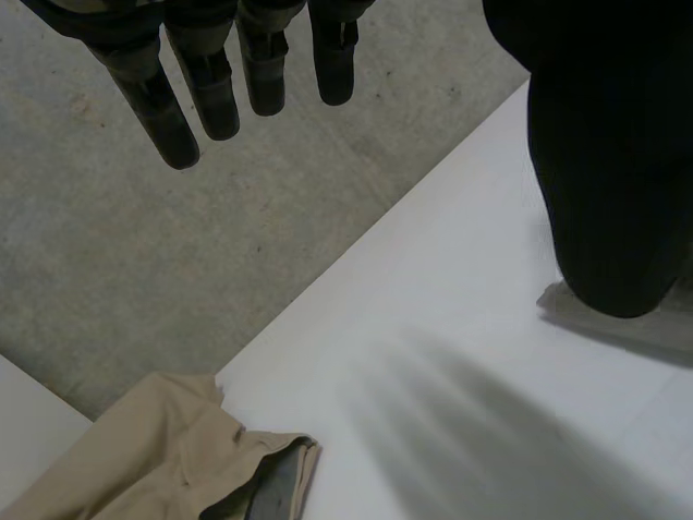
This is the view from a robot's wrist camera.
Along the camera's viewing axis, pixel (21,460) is 48.4 cm out.
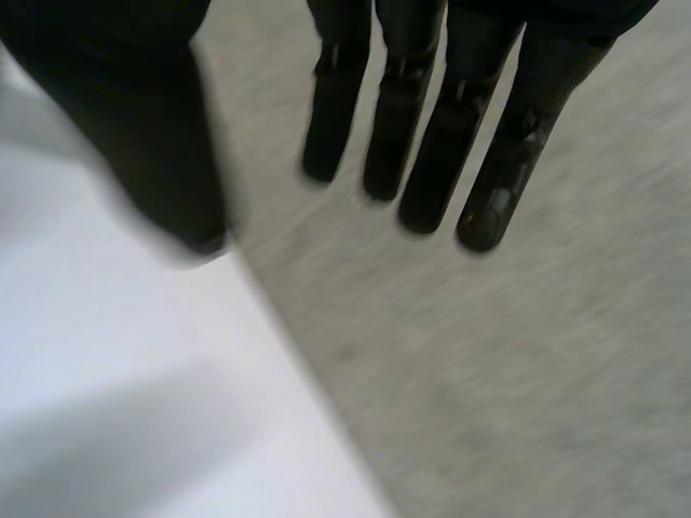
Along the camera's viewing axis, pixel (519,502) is 53.2 cm out.
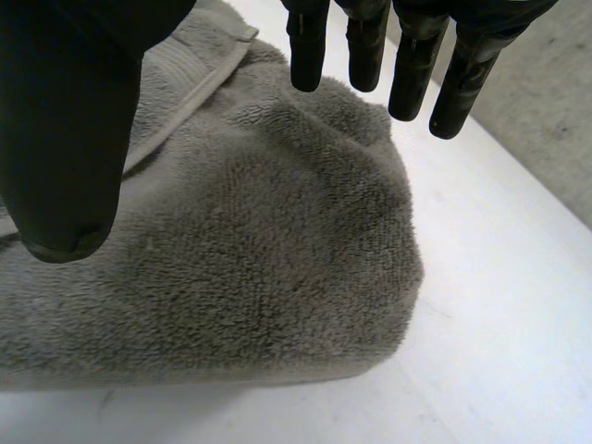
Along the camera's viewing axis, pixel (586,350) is 32.1 cm out.
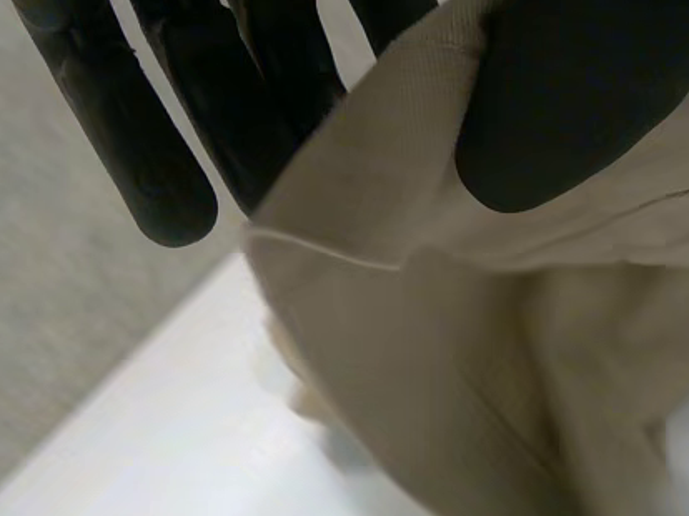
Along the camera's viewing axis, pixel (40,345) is 58.6 cm out.
